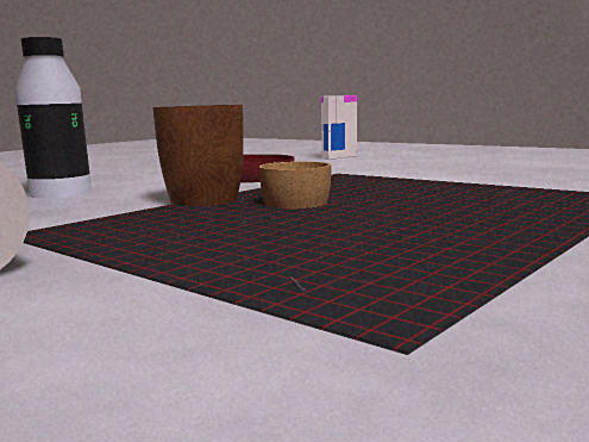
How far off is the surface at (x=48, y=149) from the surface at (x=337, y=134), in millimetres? roughly 346 millimetres
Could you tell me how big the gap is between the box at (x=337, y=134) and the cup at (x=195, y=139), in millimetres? roughly 264 millimetres
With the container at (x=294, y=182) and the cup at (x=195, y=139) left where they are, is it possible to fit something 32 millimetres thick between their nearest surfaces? no
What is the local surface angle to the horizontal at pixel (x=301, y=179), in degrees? roughly 88°
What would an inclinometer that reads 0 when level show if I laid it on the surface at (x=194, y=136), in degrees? roughly 88°
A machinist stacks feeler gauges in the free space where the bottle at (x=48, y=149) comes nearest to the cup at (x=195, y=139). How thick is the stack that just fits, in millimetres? roughly 86 millimetres
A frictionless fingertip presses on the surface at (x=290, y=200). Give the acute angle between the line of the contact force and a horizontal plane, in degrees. roughly 12°
